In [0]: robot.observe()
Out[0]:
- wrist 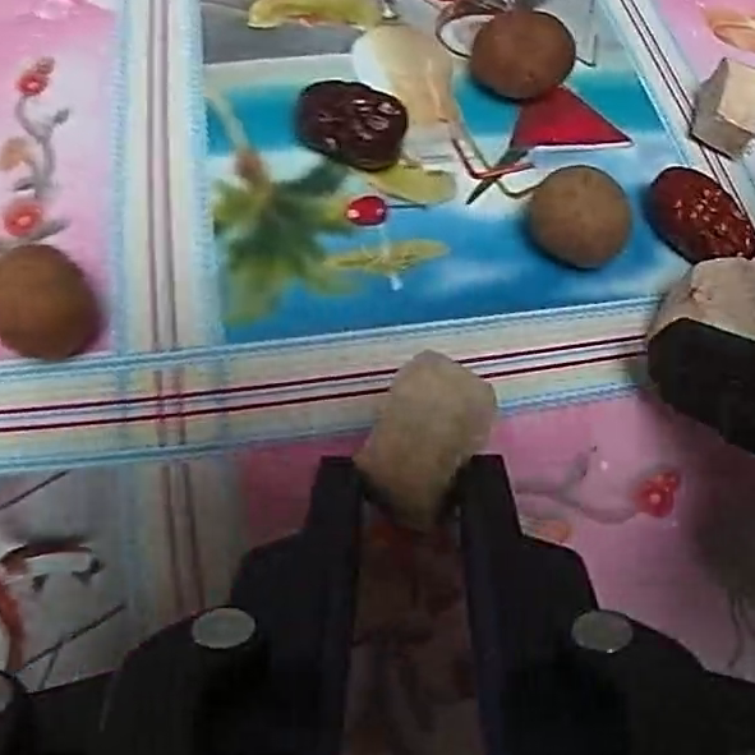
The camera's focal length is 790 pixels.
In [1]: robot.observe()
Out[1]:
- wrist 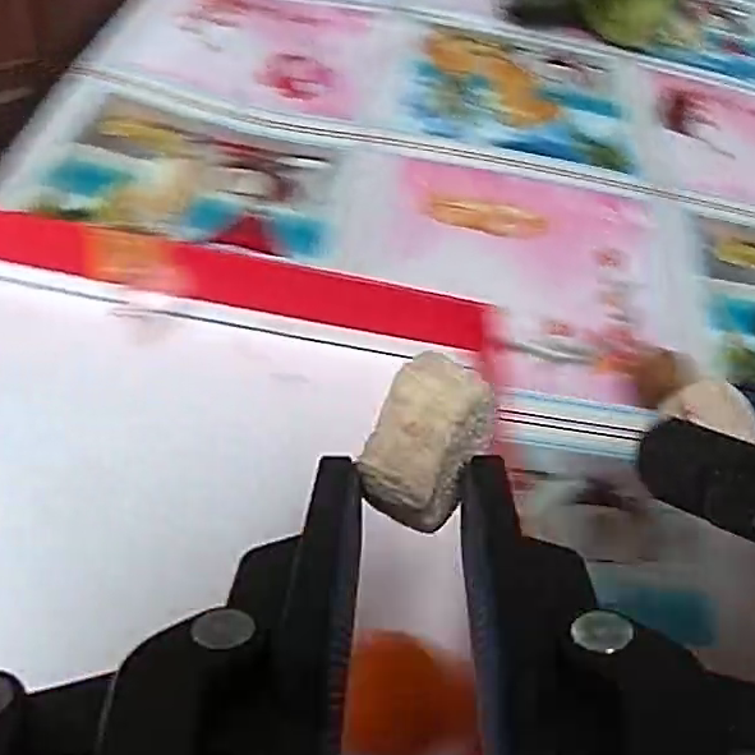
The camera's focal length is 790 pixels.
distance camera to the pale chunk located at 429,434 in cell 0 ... 0.110 metres
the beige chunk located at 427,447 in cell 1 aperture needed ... 0.016 metres
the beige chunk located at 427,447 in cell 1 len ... 0.026 metres
